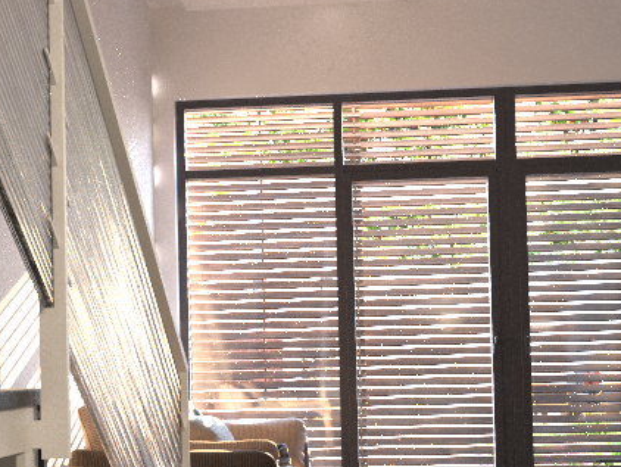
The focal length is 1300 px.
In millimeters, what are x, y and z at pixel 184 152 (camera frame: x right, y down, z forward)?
(-884, -564, 9159)

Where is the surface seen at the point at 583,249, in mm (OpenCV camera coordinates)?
(1859, 117, 9021)

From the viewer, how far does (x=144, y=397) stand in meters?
3.14

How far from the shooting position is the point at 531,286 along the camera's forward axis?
901cm

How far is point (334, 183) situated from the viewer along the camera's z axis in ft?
30.0

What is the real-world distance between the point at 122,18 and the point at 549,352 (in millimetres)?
3621

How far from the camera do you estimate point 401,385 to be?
900cm

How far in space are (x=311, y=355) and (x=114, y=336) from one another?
248 inches

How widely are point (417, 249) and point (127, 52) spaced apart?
2420 millimetres

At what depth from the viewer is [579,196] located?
29.7ft

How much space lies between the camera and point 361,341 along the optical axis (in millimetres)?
9040

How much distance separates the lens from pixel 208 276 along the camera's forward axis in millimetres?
9139

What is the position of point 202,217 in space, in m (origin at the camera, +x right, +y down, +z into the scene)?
(-0.76, -0.11, 9.19)

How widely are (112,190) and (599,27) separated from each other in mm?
6707

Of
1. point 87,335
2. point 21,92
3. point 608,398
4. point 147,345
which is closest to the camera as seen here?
point 21,92

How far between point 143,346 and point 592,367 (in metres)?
6.27

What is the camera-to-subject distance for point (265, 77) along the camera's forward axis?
357 inches

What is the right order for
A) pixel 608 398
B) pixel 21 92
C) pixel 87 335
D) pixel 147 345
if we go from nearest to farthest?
pixel 21 92 < pixel 87 335 < pixel 147 345 < pixel 608 398

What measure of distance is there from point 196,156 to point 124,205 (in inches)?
247

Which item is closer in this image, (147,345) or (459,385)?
(147,345)

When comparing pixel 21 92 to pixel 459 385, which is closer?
pixel 21 92

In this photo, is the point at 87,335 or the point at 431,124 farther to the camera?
the point at 431,124

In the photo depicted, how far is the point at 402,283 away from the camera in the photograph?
357 inches
